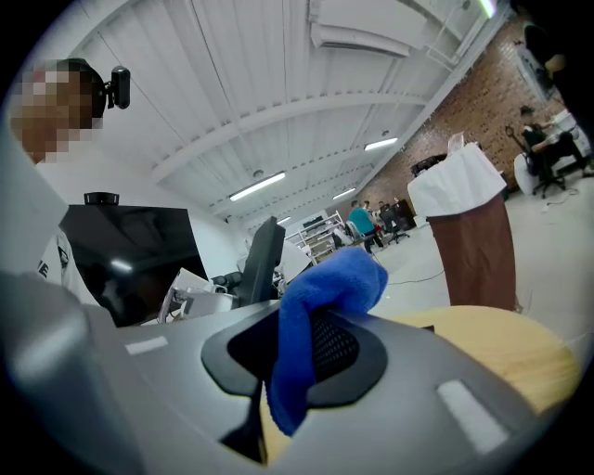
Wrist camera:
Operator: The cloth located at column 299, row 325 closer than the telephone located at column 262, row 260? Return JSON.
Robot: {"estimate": true}
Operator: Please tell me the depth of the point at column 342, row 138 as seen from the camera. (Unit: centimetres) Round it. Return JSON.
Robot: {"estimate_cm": 293}
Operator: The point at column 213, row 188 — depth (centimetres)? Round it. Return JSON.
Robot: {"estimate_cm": 263}
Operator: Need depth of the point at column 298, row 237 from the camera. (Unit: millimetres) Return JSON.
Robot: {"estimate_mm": 4737}
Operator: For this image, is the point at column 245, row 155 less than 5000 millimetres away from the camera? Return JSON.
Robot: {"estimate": true}
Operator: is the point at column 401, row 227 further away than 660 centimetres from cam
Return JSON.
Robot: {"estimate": false}
